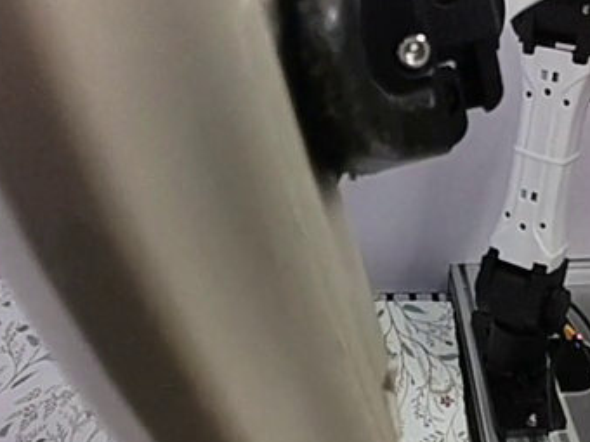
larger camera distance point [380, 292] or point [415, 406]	Point [380, 292]
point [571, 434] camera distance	49.5 cm
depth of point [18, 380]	62.4 cm
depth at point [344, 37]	5.9 cm
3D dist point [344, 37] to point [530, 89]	44.6 cm
